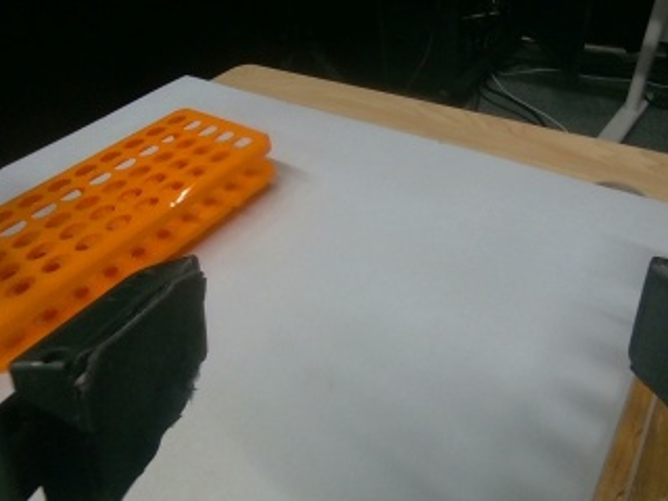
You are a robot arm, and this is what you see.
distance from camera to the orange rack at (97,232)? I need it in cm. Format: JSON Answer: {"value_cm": 31.4}
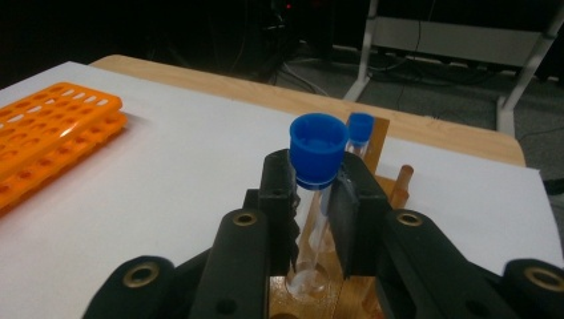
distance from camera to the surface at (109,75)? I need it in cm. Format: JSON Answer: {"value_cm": 53.3}
